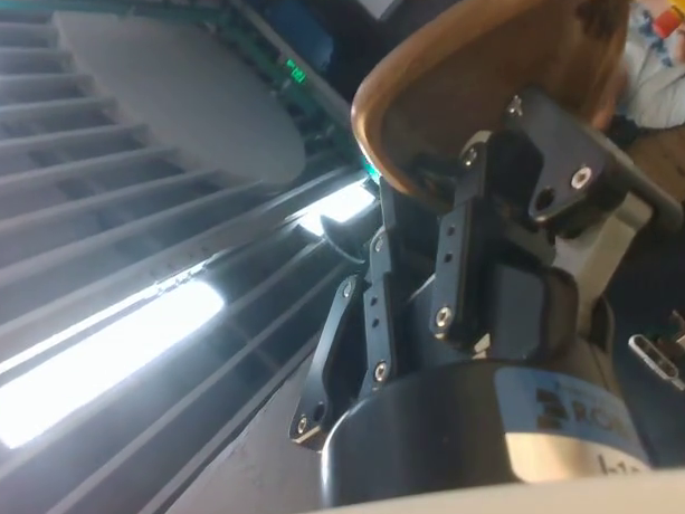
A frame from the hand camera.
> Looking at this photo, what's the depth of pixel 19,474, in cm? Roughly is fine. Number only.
177
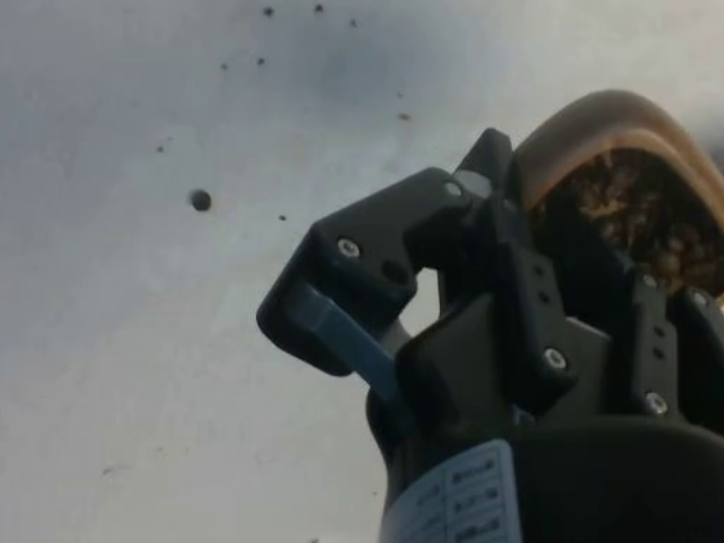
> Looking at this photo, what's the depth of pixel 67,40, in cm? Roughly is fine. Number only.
33
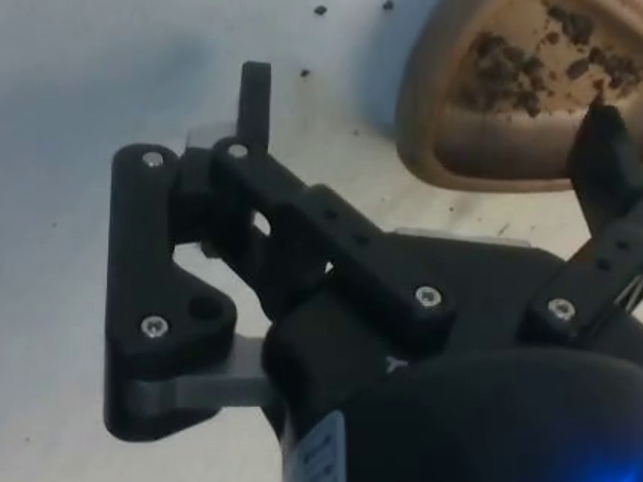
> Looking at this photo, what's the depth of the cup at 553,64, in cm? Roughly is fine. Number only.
27
